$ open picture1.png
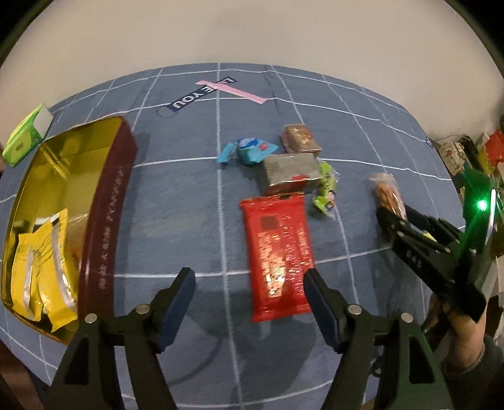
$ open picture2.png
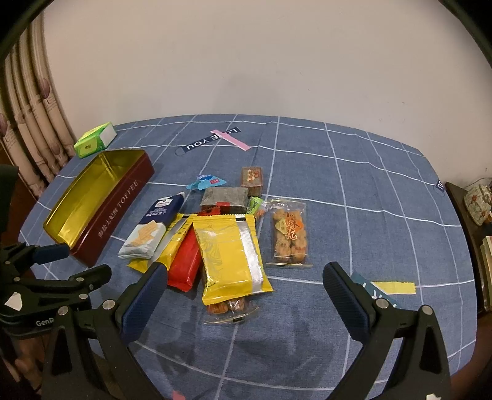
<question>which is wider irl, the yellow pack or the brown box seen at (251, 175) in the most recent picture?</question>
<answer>yellow pack</answer>
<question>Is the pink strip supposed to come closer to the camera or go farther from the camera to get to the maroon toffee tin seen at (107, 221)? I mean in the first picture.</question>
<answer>closer</answer>
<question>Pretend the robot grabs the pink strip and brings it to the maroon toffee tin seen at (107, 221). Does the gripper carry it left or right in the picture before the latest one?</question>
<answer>left</answer>
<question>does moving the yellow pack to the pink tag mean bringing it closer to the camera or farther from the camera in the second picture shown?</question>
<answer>farther</answer>
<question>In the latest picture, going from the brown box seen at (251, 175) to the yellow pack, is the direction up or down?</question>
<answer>down</answer>
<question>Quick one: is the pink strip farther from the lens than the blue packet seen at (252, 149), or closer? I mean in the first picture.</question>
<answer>farther</answer>
